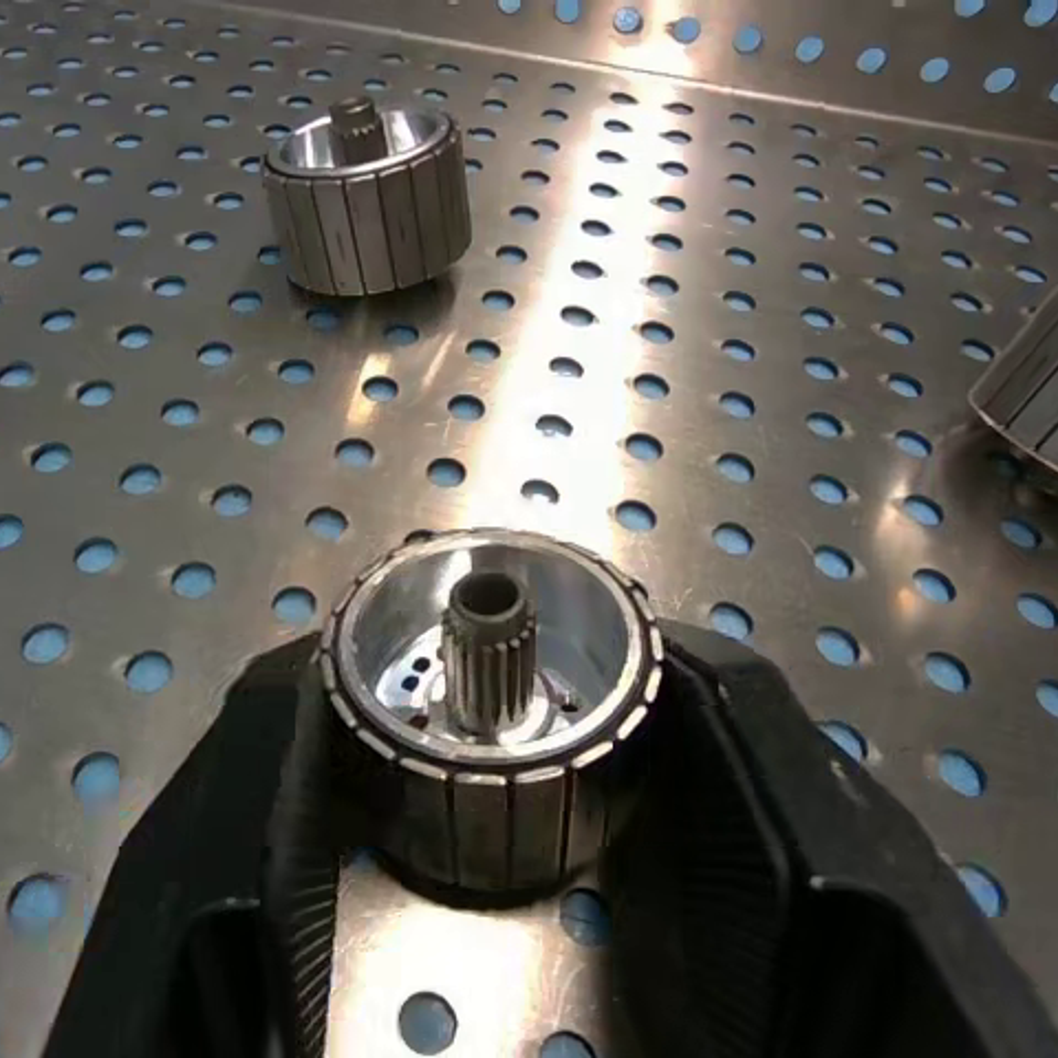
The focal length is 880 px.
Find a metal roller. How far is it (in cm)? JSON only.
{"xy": [369, 197], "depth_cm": 15.5}
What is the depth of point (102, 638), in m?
0.122
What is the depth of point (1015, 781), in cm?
11.3
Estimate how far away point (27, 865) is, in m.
0.103
